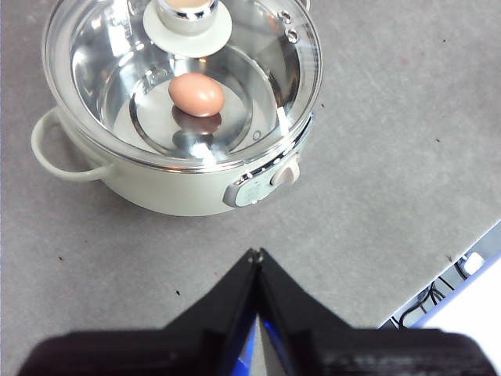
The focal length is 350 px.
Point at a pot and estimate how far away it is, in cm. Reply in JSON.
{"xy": [168, 189], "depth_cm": 30.3}
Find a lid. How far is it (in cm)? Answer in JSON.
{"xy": [258, 47], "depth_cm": 39.6}
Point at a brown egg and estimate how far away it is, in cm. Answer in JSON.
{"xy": [196, 94], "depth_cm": 37.8}
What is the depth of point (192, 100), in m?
0.381
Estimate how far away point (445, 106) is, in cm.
50.8
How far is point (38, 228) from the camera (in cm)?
37.8
